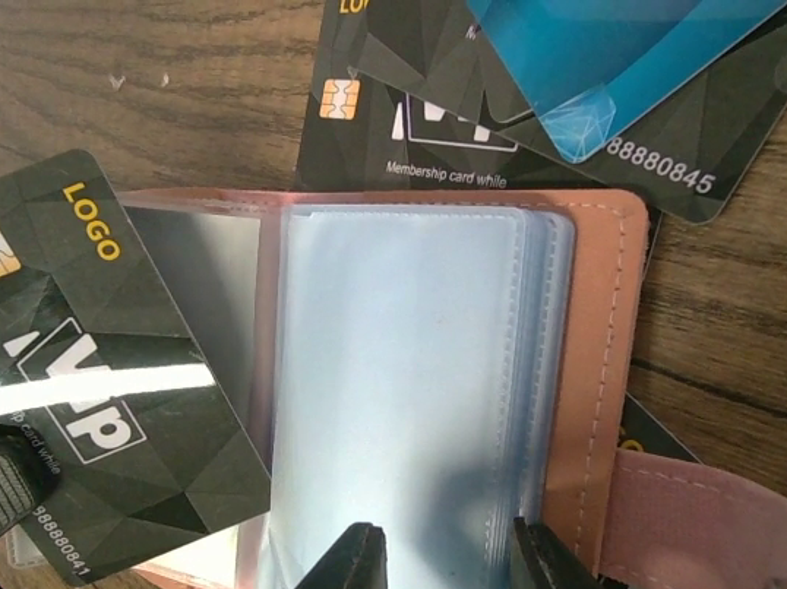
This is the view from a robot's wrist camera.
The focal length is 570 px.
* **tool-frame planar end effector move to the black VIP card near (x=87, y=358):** Left: 7.4 centimeters, up: 2.0 centimeters.
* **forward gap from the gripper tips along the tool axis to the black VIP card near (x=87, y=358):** 3.3 centimeters.
